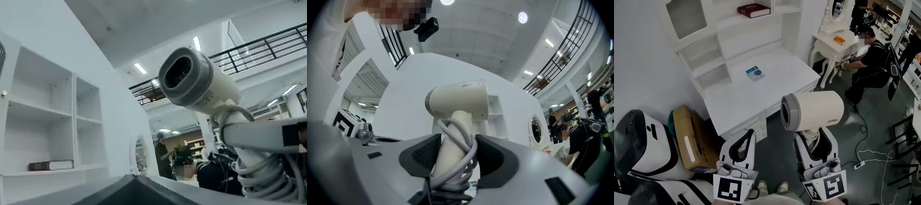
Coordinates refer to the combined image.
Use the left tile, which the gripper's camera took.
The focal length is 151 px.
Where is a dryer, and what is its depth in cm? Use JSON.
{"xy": [193, 78], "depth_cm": 16.0}
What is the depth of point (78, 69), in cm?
143.1
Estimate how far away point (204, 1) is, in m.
4.148
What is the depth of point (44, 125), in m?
0.929
